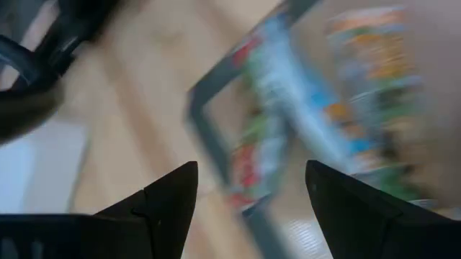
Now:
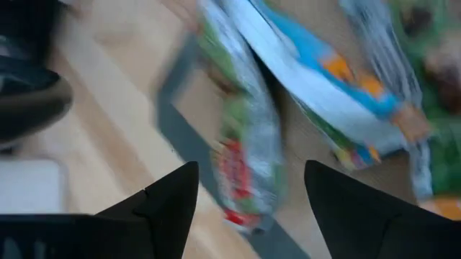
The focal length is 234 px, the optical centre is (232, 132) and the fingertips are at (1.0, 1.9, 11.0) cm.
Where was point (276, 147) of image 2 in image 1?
[283, 155]
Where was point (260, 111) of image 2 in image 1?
[275, 128]
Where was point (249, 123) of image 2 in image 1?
[265, 134]
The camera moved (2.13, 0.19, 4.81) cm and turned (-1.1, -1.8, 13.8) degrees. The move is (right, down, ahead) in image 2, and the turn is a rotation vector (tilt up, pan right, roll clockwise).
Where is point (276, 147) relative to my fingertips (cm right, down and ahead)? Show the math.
In image 1: (283, 155)
Lens distortion: small
Without the rotation = (283, 155) rotated by (1.1, 1.8, -13.8) degrees = (294, 137)
Shift in x = 294 − 276 = 18 px
Pixels from centre = 294 − 232 = 62 px
Depth = (focal length × move right − pixels from centre × move ahead) / shift = (234 × 2.13 − 62 × 4.81) / 18 = (498.42 − 298.22) / 18 = 200.2 / 18 = 11.1 cm
Right of the camera = (x − centre x) × depth / focal length = (276 − 232) × 11.1 / 234 = 2.1 cm
Down from the camera = (y − centre y) × depth / focal length = (147 − 132) × 11.1 / 234 = 0.7 cm
Offset = (right, down, depth) − fingertips = (2.1, 0.7, 11.1) − (1.0, 1.9, 11.0) = (1.1, -1.2, 0.1) cm
Between the fingers? maybe
